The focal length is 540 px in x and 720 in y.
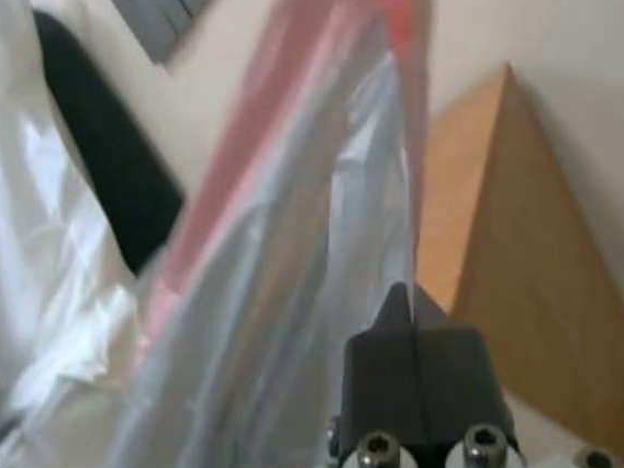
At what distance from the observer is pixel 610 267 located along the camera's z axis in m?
0.614

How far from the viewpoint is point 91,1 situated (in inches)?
28.77

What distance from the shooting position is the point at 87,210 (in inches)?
27.99

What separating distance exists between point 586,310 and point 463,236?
0.229 m

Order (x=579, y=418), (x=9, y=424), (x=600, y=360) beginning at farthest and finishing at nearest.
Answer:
(x=9, y=424) > (x=600, y=360) > (x=579, y=418)

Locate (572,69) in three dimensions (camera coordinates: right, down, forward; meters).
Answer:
(0.273, -0.129, 0.538)

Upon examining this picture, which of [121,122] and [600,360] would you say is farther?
[121,122]

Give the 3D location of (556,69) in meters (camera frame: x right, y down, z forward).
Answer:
(0.258, -0.130, 0.544)

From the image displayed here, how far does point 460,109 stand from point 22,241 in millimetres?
533

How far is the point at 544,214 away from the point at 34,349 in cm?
59.1

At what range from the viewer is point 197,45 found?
0.700 m

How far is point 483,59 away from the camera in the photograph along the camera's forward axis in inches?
22.41

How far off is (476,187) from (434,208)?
4.5cm

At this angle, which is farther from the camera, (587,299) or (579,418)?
(587,299)

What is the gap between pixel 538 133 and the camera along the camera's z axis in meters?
0.558

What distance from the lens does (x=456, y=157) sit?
474 mm

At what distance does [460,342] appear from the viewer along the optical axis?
0.120 metres

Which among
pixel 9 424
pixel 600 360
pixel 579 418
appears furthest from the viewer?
pixel 9 424

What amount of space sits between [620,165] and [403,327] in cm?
54.0

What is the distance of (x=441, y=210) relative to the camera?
0.424 metres

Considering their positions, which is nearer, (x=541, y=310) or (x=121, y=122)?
(x=541, y=310)

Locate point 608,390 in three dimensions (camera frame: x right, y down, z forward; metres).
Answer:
(0.290, 0.115, 0.491)
